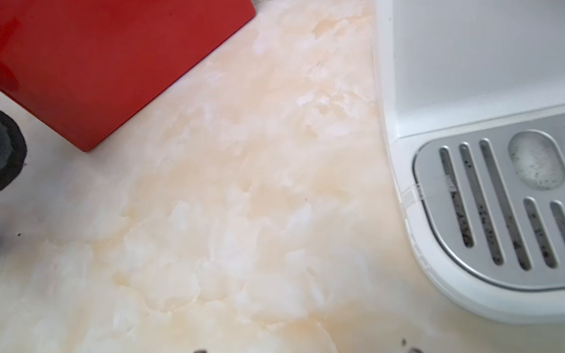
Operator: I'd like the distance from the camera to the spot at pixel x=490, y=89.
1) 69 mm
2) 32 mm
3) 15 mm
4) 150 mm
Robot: 4
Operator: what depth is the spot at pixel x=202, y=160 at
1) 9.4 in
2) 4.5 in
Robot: 1
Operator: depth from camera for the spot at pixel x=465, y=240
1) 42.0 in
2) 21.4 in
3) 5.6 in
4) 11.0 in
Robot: 3
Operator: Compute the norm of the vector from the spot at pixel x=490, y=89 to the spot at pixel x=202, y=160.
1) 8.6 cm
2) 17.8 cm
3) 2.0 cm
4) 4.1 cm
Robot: 2
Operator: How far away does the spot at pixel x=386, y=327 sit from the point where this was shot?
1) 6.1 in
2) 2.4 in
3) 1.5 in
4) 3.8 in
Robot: 1
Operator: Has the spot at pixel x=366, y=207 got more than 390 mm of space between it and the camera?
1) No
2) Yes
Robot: 1
